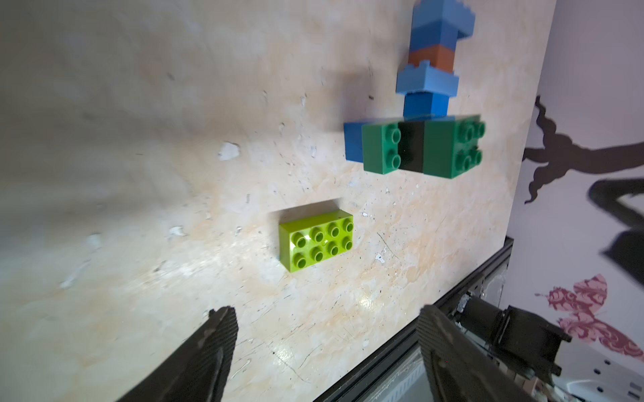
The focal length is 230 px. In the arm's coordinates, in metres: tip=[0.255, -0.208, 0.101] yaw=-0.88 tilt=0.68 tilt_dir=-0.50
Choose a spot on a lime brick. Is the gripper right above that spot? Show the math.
Lime brick: at (316, 238)
Going straight down, the gripper lands at: (250, 241)
Offset right in the image ≈ 0.046 m
Offset up in the image ≈ -0.003 m
Image right, in the arm's axes = (cos(yaw), sin(yaw)) = (cos(-0.88), sin(-0.88)) = (0.637, -0.771)
Image up, in the arm's axes = (-sin(yaw), cos(yaw)) = (0.771, 0.637)
Move = offset right * image right + offset up * image up = 0.046 * (0.637, -0.771) + (-0.003) * (0.771, 0.637) = (0.027, -0.037) m
Goal = tip + move = (0.255, -0.208) + (0.027, -0.037) = (0.282, -0.245) m
Distance to move = sqrt(0.027^2 + (-0.037)^2) = 0.046 m
Lined up (within 0.02 m)? 0.046 >= 0.02, so no
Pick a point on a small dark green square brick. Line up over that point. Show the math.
Small dark green square brick: at (381, 136)
Going straight down, the gripper lands at: (250, 241)
Offset right in the image ≈ 0.072 m
Offset up in the image ≈ 0.070 m
Image right, in the arm's axes = (cos(yaw), sin(yaw)) = (cos(-0.88), sin(-0.88)) = (0.637, -0.771)
Image up, in the arm's axes = (-sin(yaw), cos(yaw)) = (0.771, 0.637)
Move = offset right * image right + offset up * image up = 0.072 * (0.637, -0.771) + 0.070 * (0.771, 0.637) = (0.100, -0.011) m
Goal = tip + move = (0.255, -0.208) + (0.100, -0.011) = (0.355, -0.219) m
Distance to move = sqrt(0.100^2 + (-0.011)^2) = 0.101 m
Lined up before the move (within 0.02 m)? 0.101 >= 0.02, so no
